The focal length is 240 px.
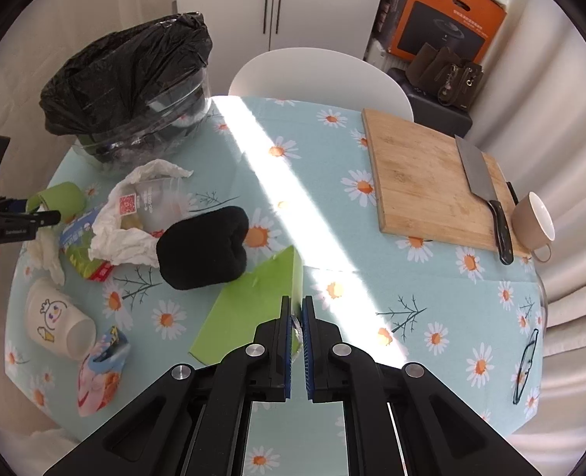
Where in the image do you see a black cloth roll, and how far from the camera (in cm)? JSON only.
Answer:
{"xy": [204, 253], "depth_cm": 18.8}

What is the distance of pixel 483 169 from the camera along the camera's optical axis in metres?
0.347

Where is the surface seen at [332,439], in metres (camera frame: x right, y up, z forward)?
(0.039, -0.200, 0.171)

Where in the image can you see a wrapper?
(99,374)

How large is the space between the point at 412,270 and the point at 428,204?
0.098m

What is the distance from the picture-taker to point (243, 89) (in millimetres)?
411

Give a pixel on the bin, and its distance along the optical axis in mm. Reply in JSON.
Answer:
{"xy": [126, 88], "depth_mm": 151}

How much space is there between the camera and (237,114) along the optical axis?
1.154ft

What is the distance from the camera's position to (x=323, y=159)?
321mm

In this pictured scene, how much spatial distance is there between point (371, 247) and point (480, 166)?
0.335 m

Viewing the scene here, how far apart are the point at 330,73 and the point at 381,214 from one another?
33.4cm

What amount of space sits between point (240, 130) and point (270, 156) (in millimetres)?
76

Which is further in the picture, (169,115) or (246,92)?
(246,92)

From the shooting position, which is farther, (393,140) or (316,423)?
(393,140)

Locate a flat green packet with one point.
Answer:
[250,309]

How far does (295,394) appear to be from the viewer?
0.629 feet

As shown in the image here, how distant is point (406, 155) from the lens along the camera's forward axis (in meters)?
0.326

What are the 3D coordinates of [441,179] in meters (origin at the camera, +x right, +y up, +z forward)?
(0.235, 0.094, 0.315)

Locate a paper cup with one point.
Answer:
(57, 316)

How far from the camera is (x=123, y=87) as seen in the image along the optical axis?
14.9 centimetres

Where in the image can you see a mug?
(532,224)

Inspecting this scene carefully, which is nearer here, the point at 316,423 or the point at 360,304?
the point at 316,423

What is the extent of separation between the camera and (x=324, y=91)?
416 mm
